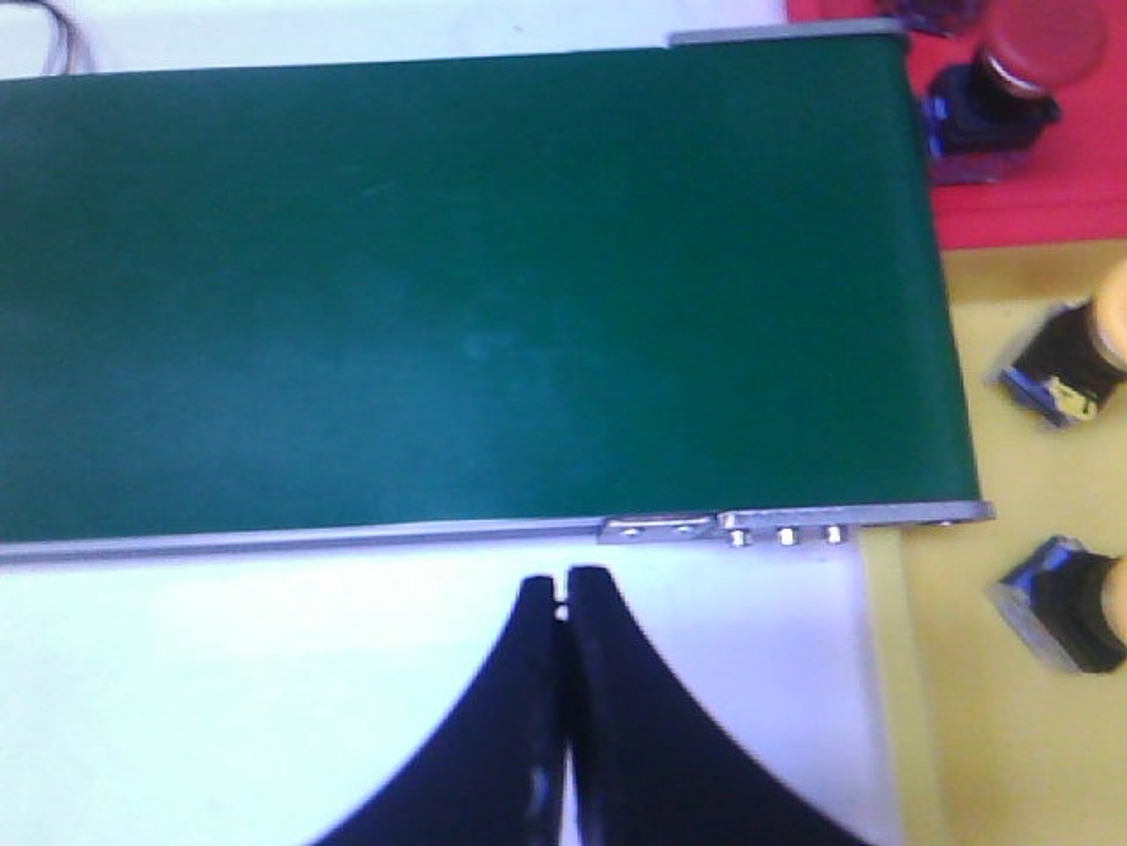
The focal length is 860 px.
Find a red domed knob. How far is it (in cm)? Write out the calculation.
Location: (1046, 44)
Edge pixels: (983, 46), (1104, 46)
Apparent size = 1104 - 983 = 121 px
Real size ~ 3.6 cm
Distance = focal length * real size / apparent size = 860 * 3.6 / 121 = 25.6 cm
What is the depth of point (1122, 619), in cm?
26.3
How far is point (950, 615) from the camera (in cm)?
30.9
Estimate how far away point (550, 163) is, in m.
0.27
